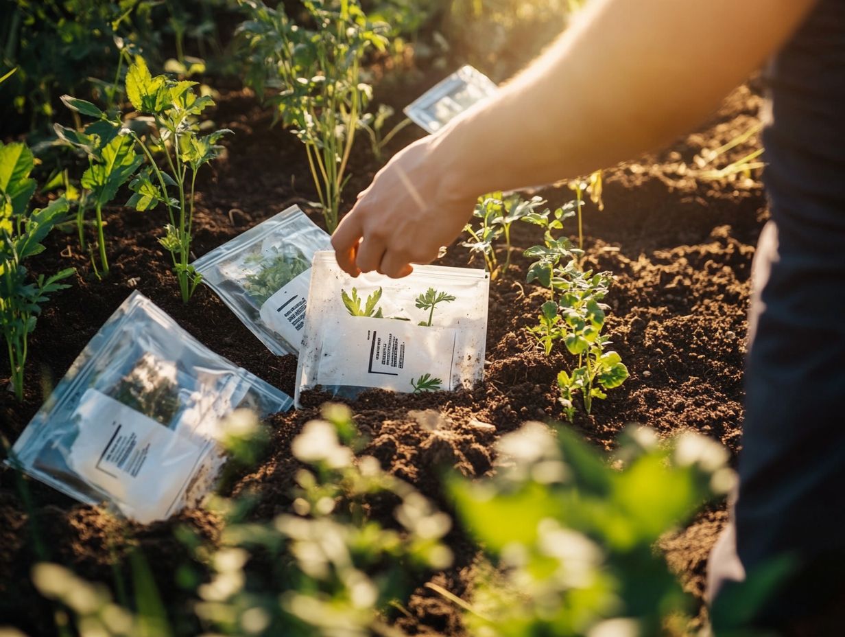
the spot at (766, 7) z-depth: 688 mm
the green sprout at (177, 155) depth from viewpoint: 945 mm
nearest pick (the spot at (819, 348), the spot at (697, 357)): the spot at (819, 348)
